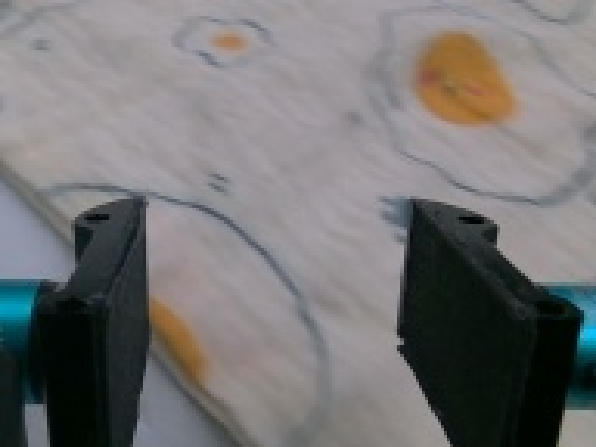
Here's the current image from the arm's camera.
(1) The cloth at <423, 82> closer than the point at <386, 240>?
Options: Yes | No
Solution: No
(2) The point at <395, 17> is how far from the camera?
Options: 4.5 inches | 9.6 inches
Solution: 9.6 inches
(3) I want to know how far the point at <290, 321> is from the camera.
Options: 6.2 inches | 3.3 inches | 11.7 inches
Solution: 6.2 inches
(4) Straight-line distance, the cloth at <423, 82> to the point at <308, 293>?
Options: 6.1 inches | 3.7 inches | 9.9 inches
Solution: 3.7 inches
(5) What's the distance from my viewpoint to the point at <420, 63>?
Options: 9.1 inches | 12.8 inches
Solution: 9.1 inches
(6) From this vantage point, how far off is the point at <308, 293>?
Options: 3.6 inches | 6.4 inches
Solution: 6.4 inches
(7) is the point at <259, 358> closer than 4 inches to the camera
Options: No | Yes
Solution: No
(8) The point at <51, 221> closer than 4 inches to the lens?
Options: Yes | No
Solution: No
